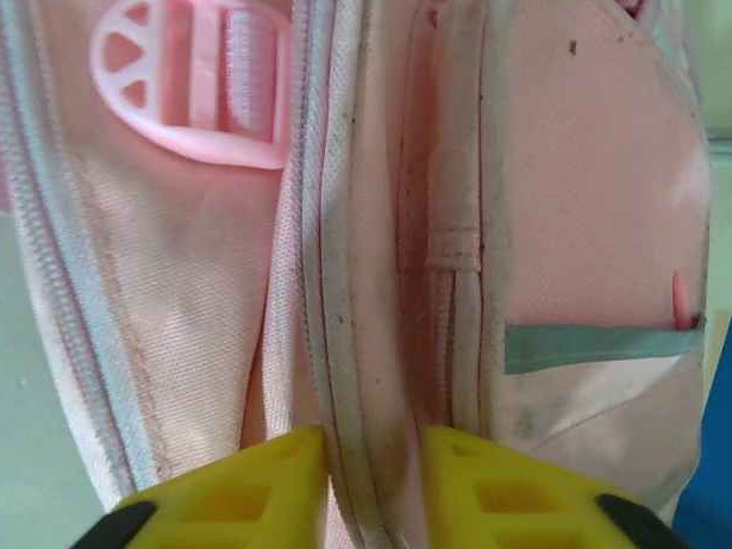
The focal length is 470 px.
From the camera, how far is the spot at (150, 512)? Tell me briefly.
Roughly 6.1 centimeters.
What's the length of the vector from the spot at (488, 144) to the spot at (150, 512)? Tell me briefly.
Looks like 8.9 centimeters.
Measured from the camera, is the spot at (406, 173) farther than the spot at (715, 163)? Write 1 for yes and 0 for no.
0
In the actual world, the spot at (715, 163) is how far from the spot at (329, 455)? Tell me briefly.
Just about 78.4 centimeters.
What's the depth of the spot at (329, 455) in this frame? Tell me briefly.
Roughly 9.2 centimeters.
